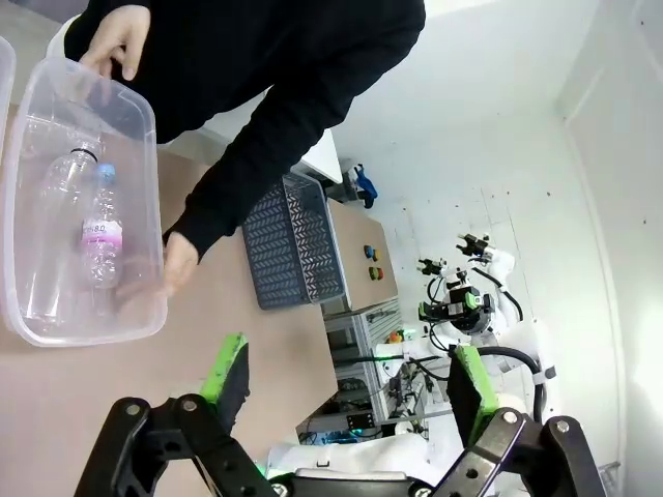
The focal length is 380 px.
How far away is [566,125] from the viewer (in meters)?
2.782

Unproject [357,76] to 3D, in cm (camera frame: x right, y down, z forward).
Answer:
(4.2, -28.0, 54.6)

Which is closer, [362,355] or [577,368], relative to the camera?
[362,355]

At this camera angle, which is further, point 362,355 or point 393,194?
point 393,194

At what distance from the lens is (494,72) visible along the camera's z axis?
2.438 metres

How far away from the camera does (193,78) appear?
0.503m

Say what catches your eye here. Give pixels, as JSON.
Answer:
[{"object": "bottle tub", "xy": [31, 321]}]

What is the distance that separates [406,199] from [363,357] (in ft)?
5.657

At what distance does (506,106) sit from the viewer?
9.309 feet

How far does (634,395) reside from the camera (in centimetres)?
223.0

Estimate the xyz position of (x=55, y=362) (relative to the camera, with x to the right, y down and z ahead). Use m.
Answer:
(-0.330, 0.130, 0.350)

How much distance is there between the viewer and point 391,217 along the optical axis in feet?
10.853

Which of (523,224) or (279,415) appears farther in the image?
(523,224)

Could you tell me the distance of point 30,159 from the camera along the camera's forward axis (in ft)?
1.156

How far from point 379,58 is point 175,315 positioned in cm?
52.5

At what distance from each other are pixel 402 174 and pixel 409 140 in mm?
340

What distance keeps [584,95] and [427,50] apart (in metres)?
1.403

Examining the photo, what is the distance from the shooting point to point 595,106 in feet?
7.445
